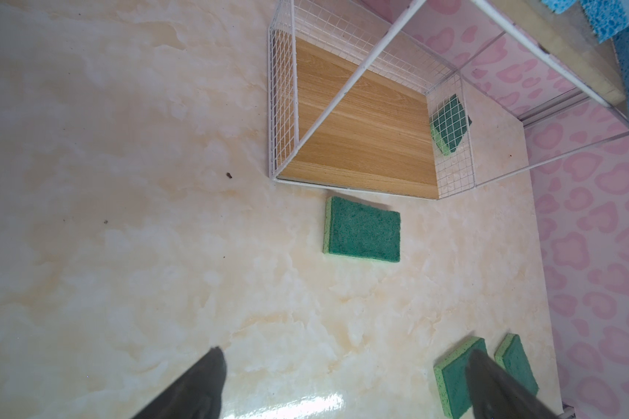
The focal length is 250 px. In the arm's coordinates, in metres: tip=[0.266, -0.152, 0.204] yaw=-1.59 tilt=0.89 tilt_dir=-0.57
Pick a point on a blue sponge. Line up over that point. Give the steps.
Blue sponge: pixel (607, 14)
Where the gripper would land: (242, 315)
Offset right in the image ≈ 0.172 m
Offset up in the image ≈ 0.200 m
Image right, in the arm's axes = (cos(yaw), sin(yaw)) = (cos(-1.59), sin(-1.59)) = (-0.019, -1.000)
Image up, in the arm's axes = (-sin(yaw), cos(yaw)) = (1.000, -0.019)
Move = offset right · image right + offset up · image up = 0.172 · (-0.019, -1.000) + 0.200 · (1.000, -0.019) = (0.197, -0.176) m
Target = tip + move = (0.266, -0.152) + (0.197, -0.176) = (0.463, -0.328) m
Length of the move = √(0.197² + (-0.176)²) = 0.264 m
Already lined up (within 0.02 m)? 0.264 ≥ 0.02, so no
